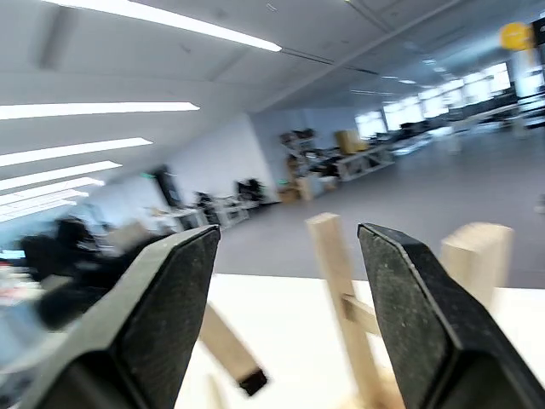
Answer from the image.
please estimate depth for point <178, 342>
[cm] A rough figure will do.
7 centimeters
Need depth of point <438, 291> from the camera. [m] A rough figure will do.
0.06 meters
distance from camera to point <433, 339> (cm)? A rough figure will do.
6 centimeters
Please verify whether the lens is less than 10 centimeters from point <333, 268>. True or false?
False
